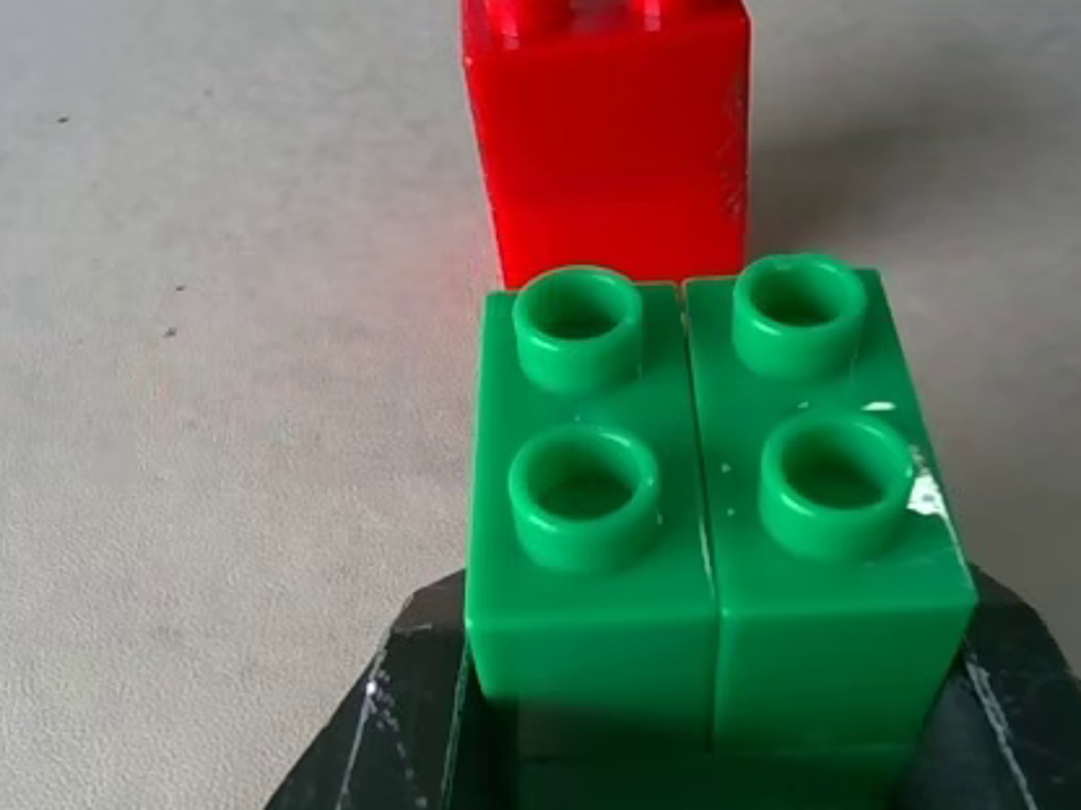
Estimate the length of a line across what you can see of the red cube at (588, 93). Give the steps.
Physical size ≈ 3.2 cm
Edge pixels: (470, 98), (750, 88)
Apparent size = √((750 - 470)² + (98 - 88)²) = 280 px
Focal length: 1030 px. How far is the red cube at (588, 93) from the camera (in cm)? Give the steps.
Depth = focal length · physical size / apparent size = 1030 · 3.2 / 280 = 11.8 cm
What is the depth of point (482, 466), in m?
0.076
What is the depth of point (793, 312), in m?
0.083
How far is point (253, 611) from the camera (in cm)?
11.2
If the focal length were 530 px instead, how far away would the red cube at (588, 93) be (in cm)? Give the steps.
Depth = focal length · physical size / apparent size = 530 · 3.2 / 280 = 6.1 cm
